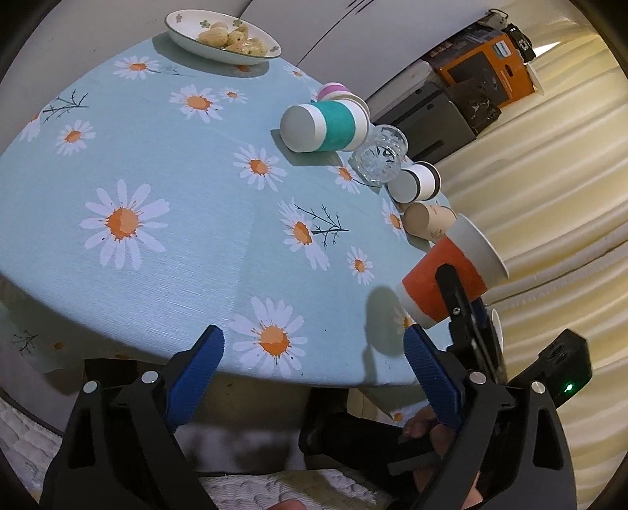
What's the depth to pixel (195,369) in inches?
3.1 inches
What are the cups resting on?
A light blue floral tablecloth
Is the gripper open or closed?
Open
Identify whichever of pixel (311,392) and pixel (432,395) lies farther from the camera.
pixel (311,392)
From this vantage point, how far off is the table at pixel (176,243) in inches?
5.6 inches
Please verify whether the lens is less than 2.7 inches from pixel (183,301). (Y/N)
N
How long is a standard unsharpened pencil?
About 19 cm
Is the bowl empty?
No, there are pale, roundish items in it.
